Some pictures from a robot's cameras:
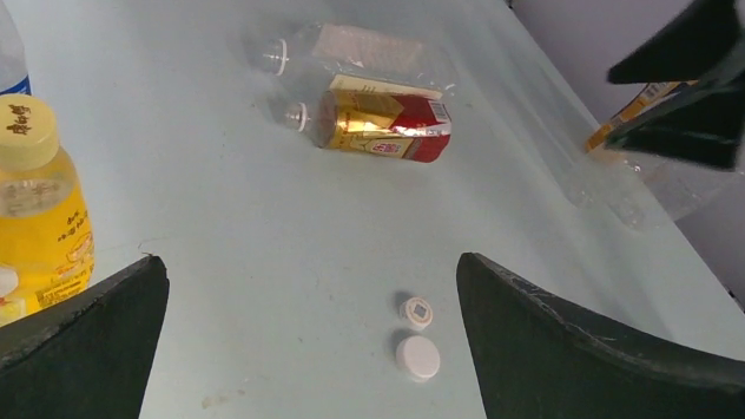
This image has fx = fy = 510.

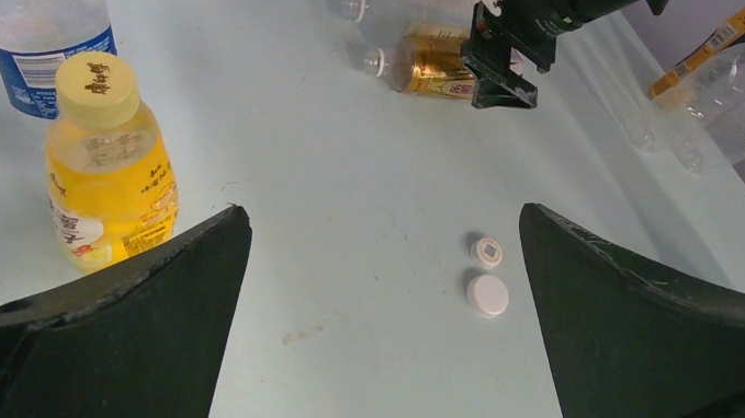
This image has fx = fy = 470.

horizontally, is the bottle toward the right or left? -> Left.
